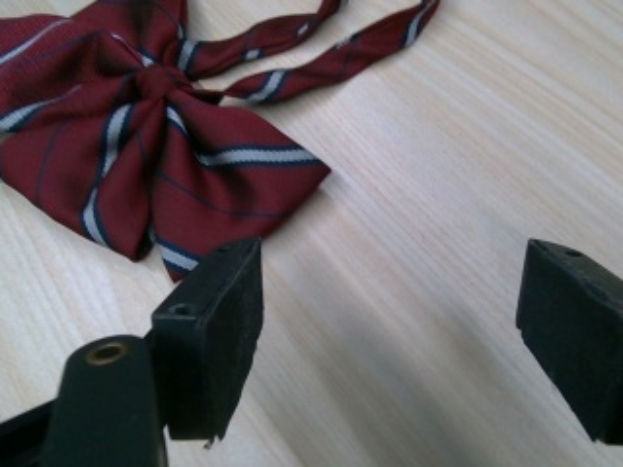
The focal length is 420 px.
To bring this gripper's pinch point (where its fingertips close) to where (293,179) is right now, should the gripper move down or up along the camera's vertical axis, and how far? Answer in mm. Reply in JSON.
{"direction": "up", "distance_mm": 23}

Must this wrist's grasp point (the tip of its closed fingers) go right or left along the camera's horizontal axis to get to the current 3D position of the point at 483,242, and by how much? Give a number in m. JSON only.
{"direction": "right", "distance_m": 0.036}

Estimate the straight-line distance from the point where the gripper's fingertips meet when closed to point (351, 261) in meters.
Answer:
0.024

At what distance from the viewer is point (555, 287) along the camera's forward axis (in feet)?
0.257

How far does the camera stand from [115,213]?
14.0 cm

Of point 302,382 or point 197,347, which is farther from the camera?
point 302,382

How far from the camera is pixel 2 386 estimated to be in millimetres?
135

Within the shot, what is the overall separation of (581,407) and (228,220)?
0.346ft

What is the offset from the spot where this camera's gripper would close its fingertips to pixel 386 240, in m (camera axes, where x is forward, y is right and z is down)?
(0.024, 0.005, -0.004)

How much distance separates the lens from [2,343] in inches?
5.47

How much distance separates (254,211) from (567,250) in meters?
0.089

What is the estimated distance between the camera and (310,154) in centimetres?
13.6

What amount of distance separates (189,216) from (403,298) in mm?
72

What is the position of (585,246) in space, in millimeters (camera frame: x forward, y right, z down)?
(127, 87, 4)

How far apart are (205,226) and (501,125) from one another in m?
0.107

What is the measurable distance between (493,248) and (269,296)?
72mm

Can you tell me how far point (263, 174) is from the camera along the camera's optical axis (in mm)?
134

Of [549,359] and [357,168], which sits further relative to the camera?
[357,168]

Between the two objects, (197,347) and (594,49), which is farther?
(594,49)

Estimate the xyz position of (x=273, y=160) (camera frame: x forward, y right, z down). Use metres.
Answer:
(0.134, -0.012, -0.023)

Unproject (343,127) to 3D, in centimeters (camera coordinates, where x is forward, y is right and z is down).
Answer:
(15.2, 1.2, -3.8)

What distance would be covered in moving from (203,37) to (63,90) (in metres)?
0.055

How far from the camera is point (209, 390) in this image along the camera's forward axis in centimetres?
6.8

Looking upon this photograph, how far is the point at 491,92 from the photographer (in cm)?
15.0

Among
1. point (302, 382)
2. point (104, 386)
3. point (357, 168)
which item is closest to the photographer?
point (104, 386)

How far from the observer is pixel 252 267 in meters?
0.090

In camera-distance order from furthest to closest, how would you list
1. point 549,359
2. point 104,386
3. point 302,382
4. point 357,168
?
point 357,168
point 302,382
point 549,359
point 104,386
